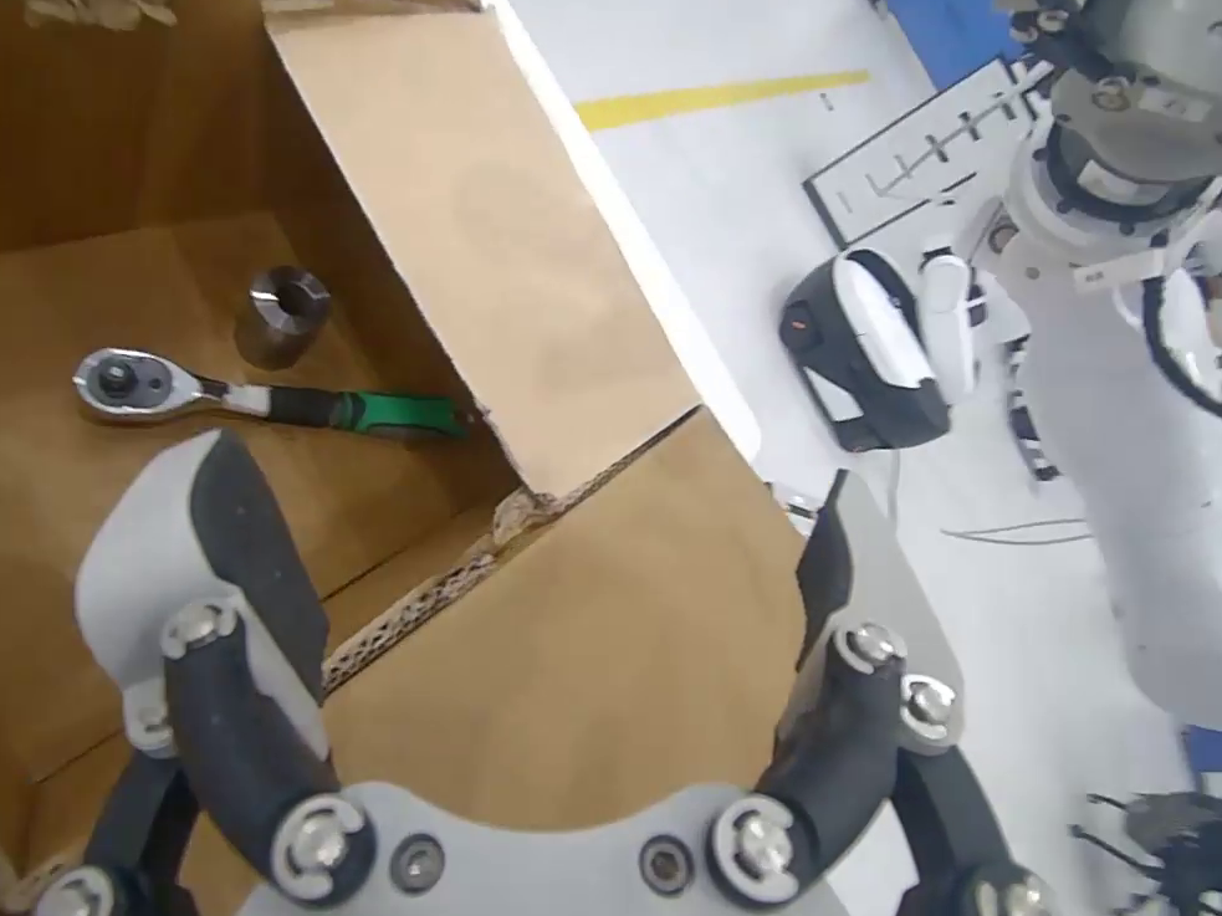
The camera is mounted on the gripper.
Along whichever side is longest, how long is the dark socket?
Roughly 0.057 meters at its longest.
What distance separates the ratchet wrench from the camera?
Roughly 0.296 meters from the viewpoint.
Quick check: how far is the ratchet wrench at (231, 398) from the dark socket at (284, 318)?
About 0.048 meters, straight-line.
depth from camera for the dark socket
The camera is 0.294 meters from the dark socket.
